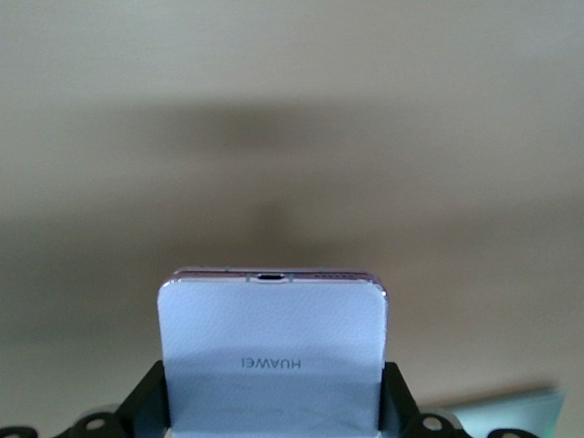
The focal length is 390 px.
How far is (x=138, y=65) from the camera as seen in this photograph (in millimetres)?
233

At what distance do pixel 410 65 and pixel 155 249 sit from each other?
21.4 centimetres

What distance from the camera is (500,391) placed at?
39.5 centimetres

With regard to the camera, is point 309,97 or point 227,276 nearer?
point 227,276

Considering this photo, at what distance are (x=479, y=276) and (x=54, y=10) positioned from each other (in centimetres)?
35.5

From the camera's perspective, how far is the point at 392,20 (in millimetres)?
249

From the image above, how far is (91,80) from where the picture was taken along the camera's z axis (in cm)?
23.1

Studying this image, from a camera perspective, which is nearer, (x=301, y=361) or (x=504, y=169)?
(x=301, y=361)

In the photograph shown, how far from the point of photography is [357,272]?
131 mm

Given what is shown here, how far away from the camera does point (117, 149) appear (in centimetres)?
24.7

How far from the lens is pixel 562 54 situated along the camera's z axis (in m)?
0.278

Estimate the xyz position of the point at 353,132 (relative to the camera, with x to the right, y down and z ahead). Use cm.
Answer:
(4.3, -6.0, 27.1)

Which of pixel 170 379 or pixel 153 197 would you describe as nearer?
pixel 170 379

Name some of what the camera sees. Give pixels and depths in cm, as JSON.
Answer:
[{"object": "lilac-white phone", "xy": [274, 368], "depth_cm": 12.8}]

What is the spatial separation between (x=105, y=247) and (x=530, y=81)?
12.71 inches

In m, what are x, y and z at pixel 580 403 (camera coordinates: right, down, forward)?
(0.328, 0.209, 0.431)

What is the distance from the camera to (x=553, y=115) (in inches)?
11.56

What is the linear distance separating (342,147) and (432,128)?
68mm
